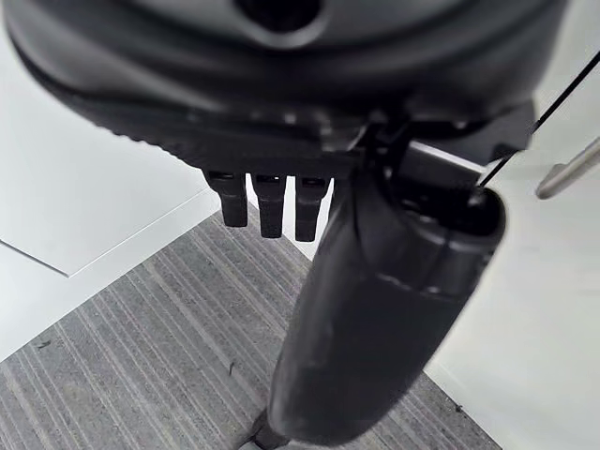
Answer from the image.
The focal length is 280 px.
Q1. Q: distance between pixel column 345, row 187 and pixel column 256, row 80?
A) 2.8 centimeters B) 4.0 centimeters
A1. A

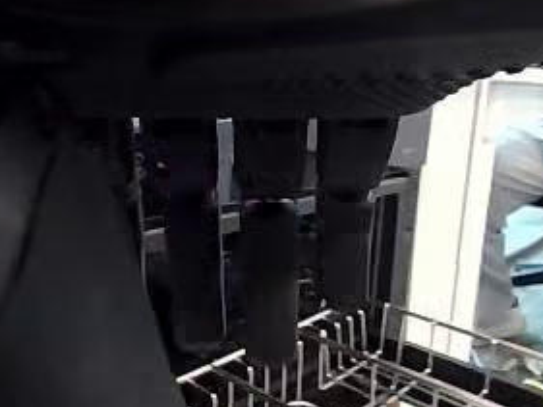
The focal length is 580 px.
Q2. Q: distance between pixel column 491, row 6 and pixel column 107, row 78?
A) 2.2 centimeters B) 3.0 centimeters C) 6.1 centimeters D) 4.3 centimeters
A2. D

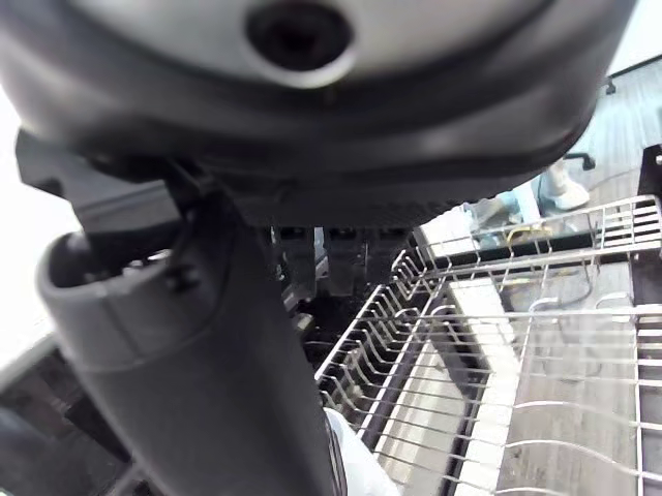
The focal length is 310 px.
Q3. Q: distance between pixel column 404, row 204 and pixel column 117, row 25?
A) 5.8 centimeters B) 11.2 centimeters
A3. A

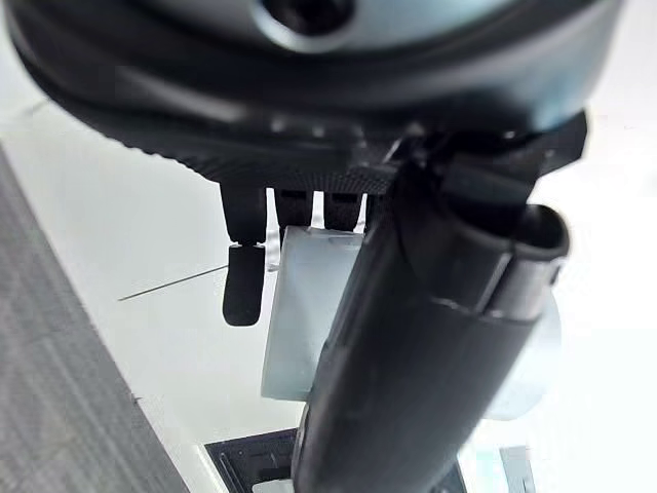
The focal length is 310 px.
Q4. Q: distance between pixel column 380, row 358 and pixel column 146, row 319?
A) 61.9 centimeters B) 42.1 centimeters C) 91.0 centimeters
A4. C

